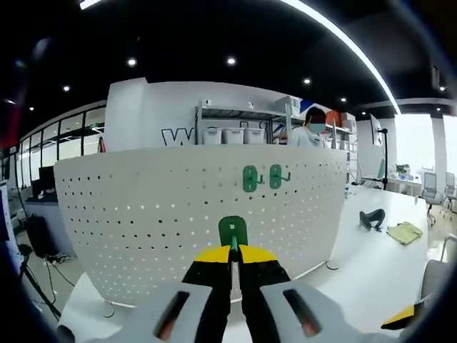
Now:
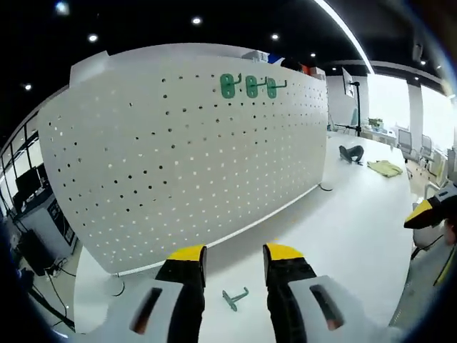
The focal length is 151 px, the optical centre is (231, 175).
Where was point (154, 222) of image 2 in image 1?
[146, 282]
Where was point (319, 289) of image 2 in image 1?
on the gripper
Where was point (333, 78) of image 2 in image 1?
[363, 123]
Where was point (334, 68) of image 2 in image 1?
[364, 113]
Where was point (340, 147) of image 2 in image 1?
[361, 213]
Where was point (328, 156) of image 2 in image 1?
[347, 222]
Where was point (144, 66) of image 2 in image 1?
[136, 156]
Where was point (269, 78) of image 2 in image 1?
[275, 166]
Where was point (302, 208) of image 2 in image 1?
hidden
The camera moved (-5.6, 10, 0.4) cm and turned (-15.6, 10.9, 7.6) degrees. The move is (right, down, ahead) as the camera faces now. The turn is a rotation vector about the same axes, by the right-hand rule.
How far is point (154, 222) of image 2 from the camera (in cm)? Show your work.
Same point in image 1: (146, 282)
Lens distortion: too large to triangulate
Estimated depth ≈ 23.0 cm
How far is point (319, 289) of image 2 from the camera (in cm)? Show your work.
Same point in image 1: it moves with the camera, so can't triangulate
Estimated depth ≈ 4.4 cm
